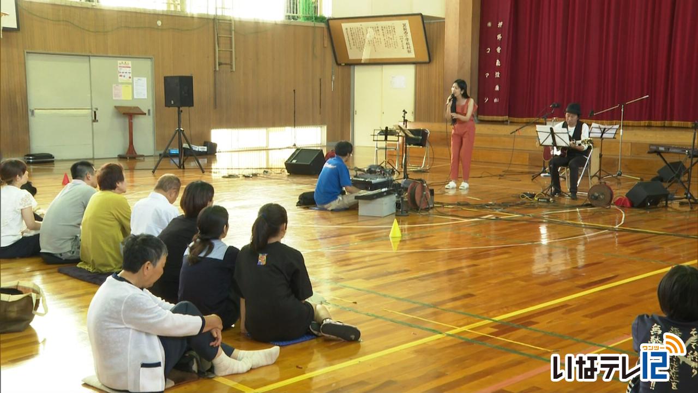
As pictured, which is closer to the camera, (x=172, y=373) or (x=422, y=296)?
(x=172, y=373)

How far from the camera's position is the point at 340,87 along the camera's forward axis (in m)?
19.4

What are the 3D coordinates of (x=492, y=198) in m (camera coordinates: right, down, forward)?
(1.97, 0.03, 9.91)

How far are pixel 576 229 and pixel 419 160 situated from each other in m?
8.32

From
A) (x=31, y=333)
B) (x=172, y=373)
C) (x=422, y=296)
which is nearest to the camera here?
(x=172, y=373)

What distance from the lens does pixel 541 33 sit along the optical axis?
51.1 ft

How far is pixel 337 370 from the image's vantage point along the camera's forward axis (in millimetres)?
3635

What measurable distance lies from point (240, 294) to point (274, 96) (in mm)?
14410

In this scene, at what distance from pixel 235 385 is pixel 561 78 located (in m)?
13.4

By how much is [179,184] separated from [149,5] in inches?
466

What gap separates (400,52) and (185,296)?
14729mm

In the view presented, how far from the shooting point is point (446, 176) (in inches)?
493

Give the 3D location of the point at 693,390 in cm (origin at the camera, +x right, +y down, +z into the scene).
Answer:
(118, 66, 246)

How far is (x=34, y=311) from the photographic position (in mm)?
4273

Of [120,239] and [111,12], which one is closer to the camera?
[120,239]

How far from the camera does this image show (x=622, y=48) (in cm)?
1448

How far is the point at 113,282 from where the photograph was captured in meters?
3.11

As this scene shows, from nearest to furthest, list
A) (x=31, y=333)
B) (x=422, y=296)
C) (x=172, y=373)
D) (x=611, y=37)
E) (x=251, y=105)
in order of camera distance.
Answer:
(x=172, y=373)
(x=31, y=333)
(x=422, y=296)
(x=611, y=37)
(x=251, y=105)

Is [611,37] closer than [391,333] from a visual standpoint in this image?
No

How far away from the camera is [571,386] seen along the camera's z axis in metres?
3.46

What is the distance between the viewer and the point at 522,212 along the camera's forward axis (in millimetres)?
8766

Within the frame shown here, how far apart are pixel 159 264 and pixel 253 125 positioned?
48.9 ft

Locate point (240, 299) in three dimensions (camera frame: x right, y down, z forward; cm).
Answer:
(-63, 60, 419)
